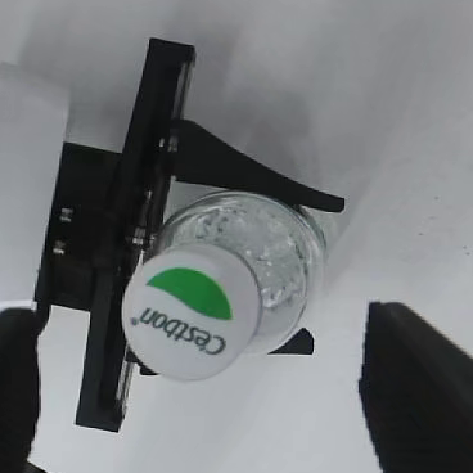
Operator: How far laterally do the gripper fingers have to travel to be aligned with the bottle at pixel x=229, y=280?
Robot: It's 0.7 cm right.
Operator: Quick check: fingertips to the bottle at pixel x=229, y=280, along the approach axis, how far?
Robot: About 2.9 cm, forward only.
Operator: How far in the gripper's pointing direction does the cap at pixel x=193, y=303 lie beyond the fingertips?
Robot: That'd be 2.6 cm.
